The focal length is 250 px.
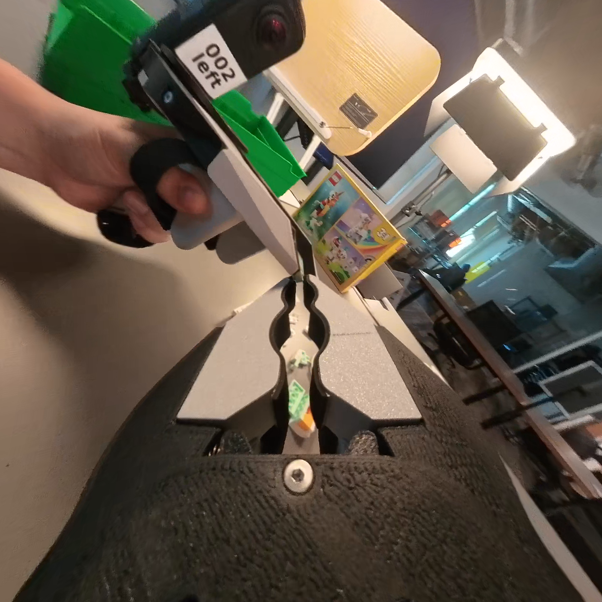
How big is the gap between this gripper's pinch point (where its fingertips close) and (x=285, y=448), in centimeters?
13.9

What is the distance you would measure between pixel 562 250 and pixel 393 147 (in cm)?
493.6

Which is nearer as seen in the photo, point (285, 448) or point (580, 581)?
point (285, 448)

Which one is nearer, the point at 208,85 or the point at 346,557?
the point at 346,557

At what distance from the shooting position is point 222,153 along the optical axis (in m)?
0.117

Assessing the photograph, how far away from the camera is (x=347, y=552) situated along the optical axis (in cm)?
4.1

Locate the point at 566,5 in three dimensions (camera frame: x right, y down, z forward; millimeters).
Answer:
(2481, -2763, 2361)

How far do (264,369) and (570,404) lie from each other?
7.238 ft

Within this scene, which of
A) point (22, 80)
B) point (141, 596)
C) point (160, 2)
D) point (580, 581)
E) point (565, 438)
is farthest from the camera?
point (565, 438)

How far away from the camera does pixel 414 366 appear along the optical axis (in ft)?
0.260

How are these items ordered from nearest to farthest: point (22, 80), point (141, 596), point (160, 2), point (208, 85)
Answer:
point (141, 596) < point (22, 80) < point (208, 85) < point (160, 2)

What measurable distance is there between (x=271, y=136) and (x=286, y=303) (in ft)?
1.575

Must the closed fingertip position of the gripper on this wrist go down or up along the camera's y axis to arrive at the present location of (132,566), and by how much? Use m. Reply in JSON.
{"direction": "down", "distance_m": 0.055}

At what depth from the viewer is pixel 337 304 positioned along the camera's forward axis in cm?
10.9

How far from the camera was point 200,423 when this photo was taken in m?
0.064

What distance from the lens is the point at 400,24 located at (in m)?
0.463

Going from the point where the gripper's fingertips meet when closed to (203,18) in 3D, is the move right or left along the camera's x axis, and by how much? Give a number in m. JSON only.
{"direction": "left", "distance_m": 0.056}

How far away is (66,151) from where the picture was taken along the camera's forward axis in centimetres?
14.4

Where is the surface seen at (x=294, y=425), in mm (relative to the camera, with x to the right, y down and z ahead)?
(-5, 106, 216)

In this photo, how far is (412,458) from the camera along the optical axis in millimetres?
56

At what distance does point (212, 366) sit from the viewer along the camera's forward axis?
0.080 m

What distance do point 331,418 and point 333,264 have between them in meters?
0.425

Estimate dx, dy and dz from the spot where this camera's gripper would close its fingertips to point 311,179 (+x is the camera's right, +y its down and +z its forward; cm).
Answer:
(7.8, -91.0, 176.6)

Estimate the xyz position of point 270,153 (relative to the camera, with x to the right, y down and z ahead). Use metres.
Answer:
(-0.043, -0.205, 0.352)

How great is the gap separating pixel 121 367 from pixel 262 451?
112 mm

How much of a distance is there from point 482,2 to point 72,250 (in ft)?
7.610
